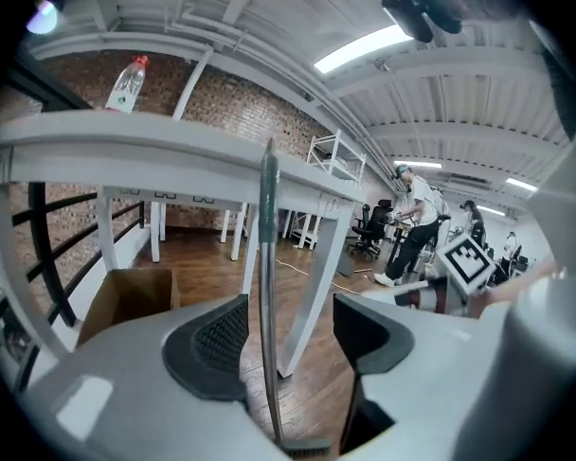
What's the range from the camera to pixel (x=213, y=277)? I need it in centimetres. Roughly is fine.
That's 103 centimetres.

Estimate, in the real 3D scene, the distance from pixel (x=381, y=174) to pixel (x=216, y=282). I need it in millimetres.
Around 5400 millimetres.

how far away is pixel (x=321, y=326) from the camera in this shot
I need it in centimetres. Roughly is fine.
Maybe 81 centimetres.

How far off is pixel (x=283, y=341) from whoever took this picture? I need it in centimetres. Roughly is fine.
66 centimetres.

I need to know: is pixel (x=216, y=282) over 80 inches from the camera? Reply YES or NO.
NO.

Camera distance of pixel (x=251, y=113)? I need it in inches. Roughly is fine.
I'd estimate 66 inches.

